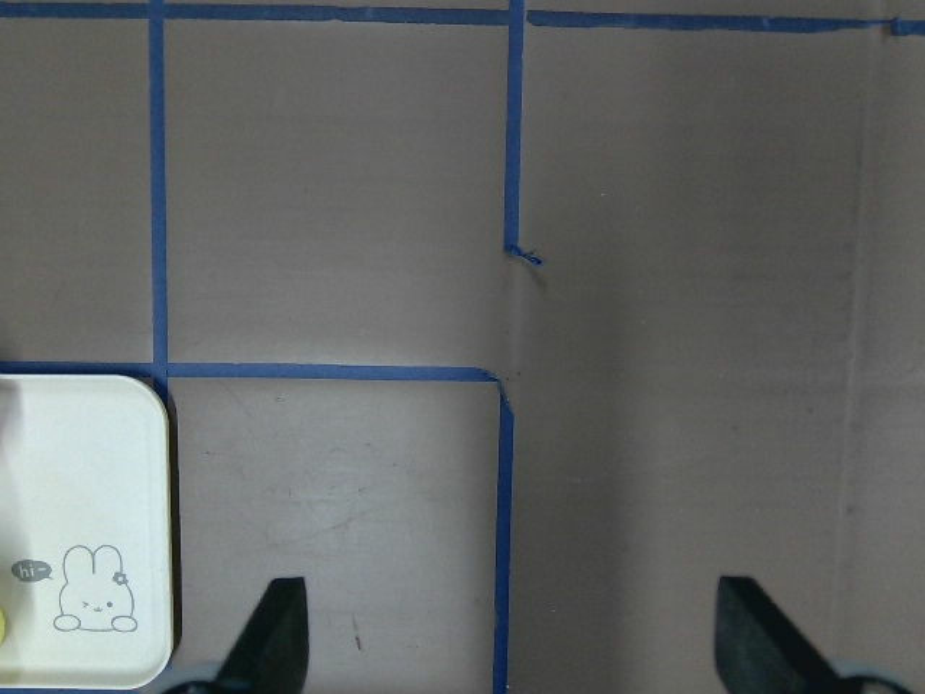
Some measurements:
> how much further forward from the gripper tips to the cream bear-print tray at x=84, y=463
11.8 in.
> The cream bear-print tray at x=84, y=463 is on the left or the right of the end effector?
Left.
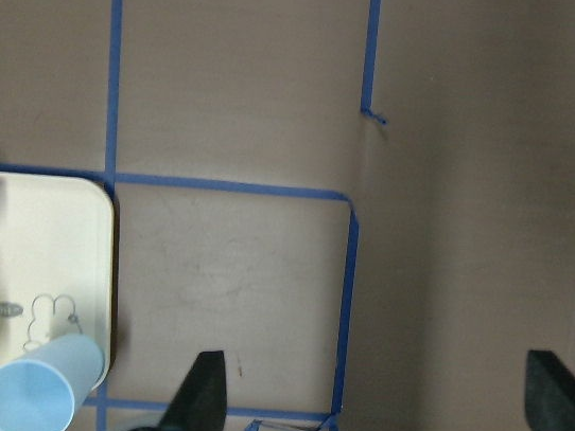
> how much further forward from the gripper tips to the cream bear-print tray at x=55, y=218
12.8 in.
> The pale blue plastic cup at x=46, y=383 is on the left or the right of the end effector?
Left.
